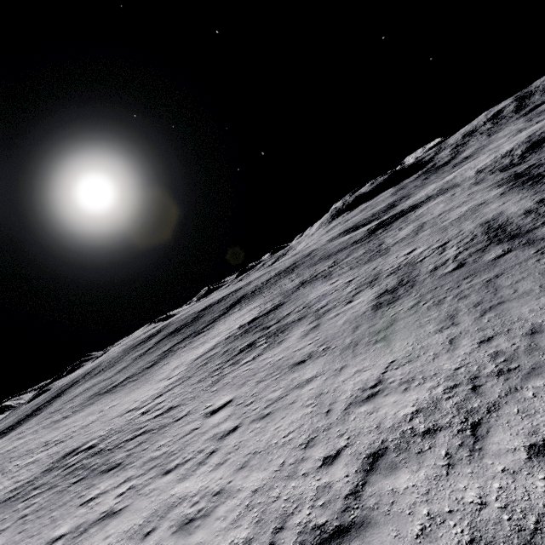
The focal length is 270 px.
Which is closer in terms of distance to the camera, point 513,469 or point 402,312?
point 513,469

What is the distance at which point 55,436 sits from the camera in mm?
27328

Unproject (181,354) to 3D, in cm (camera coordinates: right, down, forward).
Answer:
(-1195, 1083, 3591)

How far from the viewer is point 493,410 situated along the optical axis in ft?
19.3

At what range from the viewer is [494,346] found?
7.91 metres

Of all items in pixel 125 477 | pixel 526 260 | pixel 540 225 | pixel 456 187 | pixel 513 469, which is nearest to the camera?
pixel 513 469

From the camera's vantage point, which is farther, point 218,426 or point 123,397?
point 123,397

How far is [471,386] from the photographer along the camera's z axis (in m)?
6.86

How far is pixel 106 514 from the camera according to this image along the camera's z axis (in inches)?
358

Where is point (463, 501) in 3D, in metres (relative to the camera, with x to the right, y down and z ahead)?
(3.14, 3.77, 4.48)

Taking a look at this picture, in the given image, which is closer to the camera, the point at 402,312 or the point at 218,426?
the point at 218,426

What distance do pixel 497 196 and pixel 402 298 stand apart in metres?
18.2

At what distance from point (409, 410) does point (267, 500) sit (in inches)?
162

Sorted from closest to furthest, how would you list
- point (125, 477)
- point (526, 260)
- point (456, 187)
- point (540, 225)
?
point (125, 477) → point (526, 260) → point (540, 225) → point (456, 187)

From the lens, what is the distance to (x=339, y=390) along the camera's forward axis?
970 centimetres

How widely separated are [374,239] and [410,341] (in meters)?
30.5

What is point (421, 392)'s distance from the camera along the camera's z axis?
7496mm

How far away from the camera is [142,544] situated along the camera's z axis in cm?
694

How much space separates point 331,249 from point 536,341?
143 ft

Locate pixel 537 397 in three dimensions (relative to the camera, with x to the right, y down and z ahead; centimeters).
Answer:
(554, 261, 569)

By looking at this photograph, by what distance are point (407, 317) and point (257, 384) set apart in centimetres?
815

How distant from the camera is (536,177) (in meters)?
23.9

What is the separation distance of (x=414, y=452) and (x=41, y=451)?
31891mm
